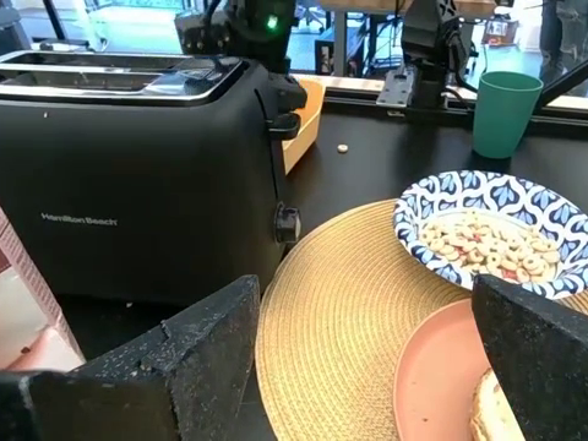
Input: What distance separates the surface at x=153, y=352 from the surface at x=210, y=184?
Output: I get 20.3 cm.
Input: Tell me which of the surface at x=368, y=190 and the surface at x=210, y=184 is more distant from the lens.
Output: It would be the surface at x=368, y=190.
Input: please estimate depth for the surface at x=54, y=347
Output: Maybe 24.0 cm.
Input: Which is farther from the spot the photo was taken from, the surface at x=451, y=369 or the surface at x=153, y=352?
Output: The surface at x=451, y=369, I'd say.
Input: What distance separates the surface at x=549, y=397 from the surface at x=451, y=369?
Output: approx 23.2 cm
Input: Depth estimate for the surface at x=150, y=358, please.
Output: It's roughly 6.4 cm from the lens.
